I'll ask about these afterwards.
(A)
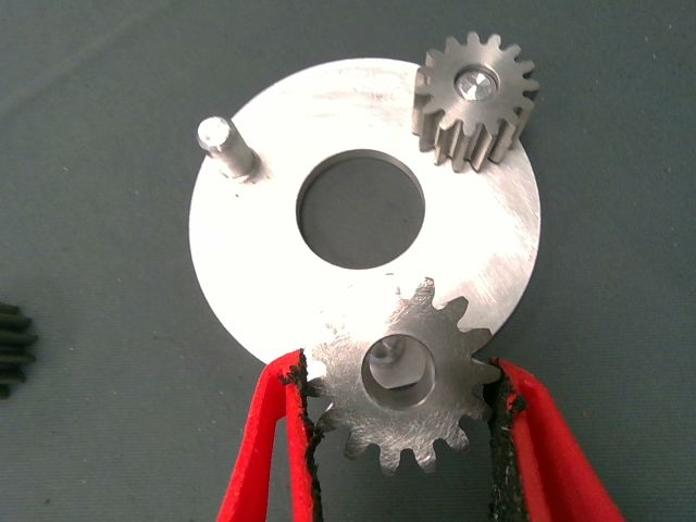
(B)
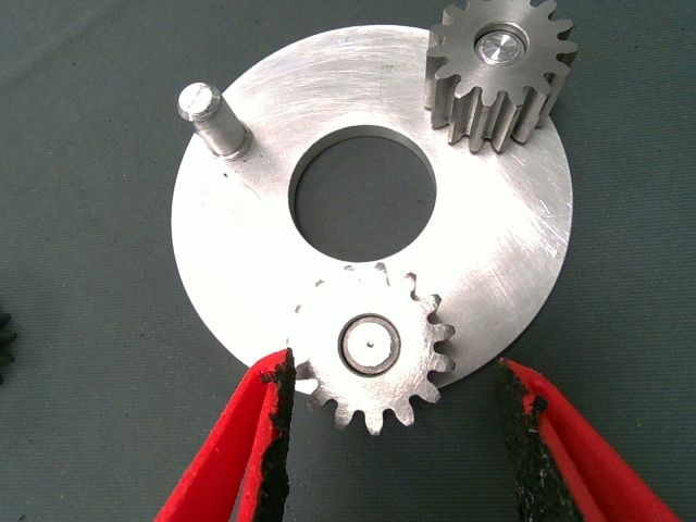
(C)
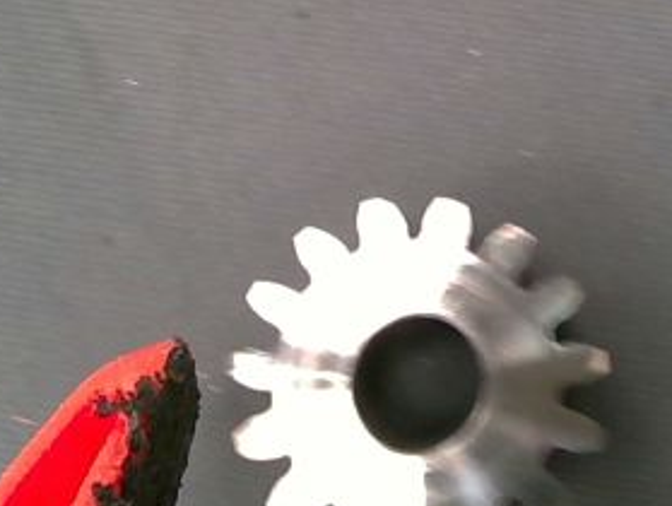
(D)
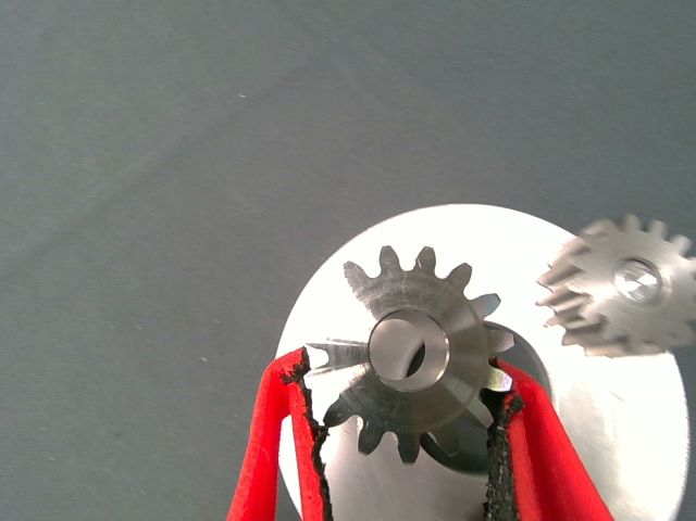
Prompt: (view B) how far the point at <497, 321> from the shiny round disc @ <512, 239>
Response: 0.026m

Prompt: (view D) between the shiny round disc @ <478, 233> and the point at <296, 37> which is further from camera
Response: the point at <296, 37>

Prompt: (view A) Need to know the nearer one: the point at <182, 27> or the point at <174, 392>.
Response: the point at <174, 392>

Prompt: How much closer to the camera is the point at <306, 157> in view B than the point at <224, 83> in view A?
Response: 0.037m

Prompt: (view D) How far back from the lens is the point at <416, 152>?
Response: 0.168m

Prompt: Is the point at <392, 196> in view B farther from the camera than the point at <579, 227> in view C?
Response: yes

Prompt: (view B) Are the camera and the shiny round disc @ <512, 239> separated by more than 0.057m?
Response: yes

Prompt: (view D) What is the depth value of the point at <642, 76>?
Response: 0.178m

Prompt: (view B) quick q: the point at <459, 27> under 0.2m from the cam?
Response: yes

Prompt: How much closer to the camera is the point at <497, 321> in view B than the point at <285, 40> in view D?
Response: 0.051m

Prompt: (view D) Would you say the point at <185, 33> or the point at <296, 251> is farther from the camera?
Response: the point at <185, 33>

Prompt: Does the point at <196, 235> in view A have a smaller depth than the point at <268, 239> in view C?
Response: no

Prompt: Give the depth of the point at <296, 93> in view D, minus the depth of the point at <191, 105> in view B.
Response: 0.048m

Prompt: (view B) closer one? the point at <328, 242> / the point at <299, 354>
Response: the point at <299, 354>

